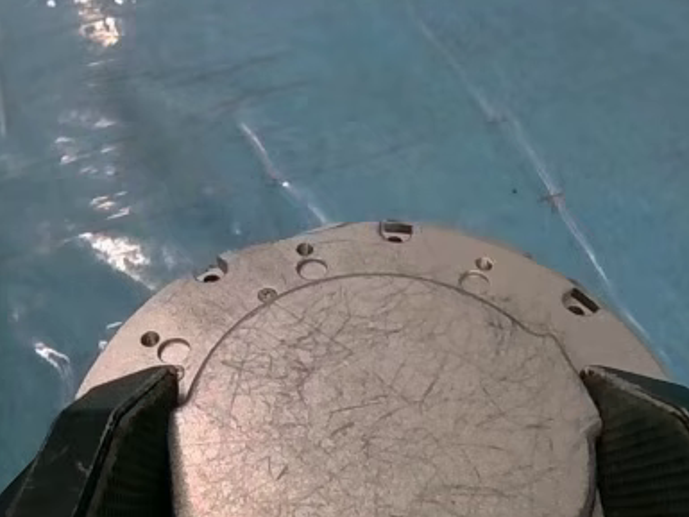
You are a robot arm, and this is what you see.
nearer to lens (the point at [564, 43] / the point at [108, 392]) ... the point at [108, 392]
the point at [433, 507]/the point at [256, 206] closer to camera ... the point at [433, 507]
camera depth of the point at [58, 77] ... 243 millimetres
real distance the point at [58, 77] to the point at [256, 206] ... 100 millimetres
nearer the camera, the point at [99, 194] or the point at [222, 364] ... the point at [222, 364]
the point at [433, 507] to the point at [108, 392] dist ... 43 millimetres
